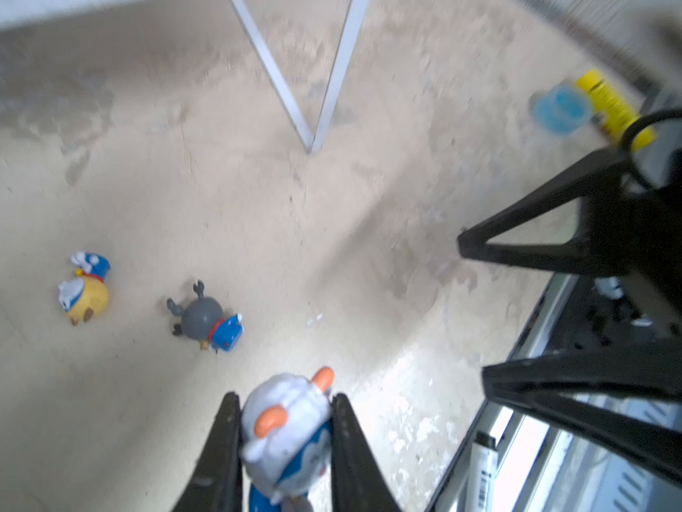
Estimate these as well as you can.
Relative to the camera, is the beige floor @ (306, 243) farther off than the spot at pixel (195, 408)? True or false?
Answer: true
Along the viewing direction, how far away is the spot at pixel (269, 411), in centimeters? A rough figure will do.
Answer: Around 8 centimeters.
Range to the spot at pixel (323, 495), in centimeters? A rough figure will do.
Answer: It's roughly 6 centimeters from the lens.
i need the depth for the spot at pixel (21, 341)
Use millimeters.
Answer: Roughly 175 millimeters.
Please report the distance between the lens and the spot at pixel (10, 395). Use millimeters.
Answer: 167 millimeters from the camera.
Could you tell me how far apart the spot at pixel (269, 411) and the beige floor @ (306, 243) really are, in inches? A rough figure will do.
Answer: ~7 inches
